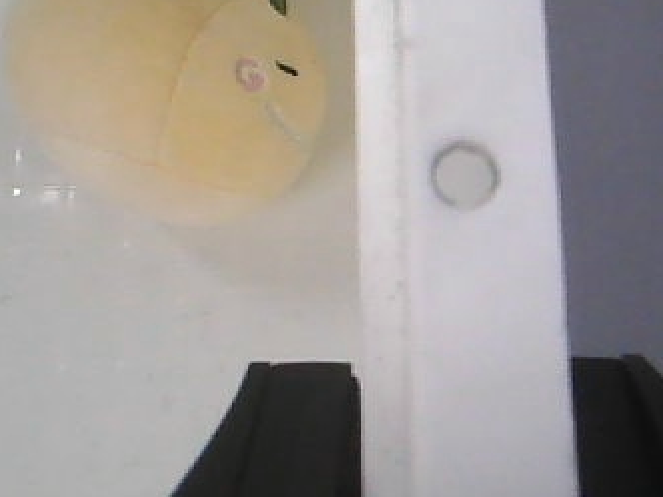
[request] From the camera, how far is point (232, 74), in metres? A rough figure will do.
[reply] Depth: 0.28 metres.
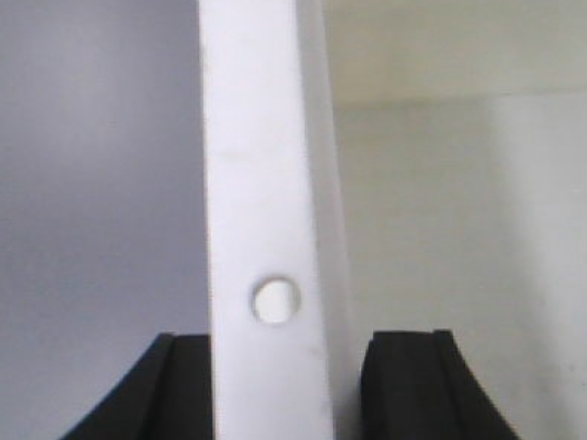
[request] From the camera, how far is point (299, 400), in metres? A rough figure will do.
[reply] Depth: 0.09 metres.
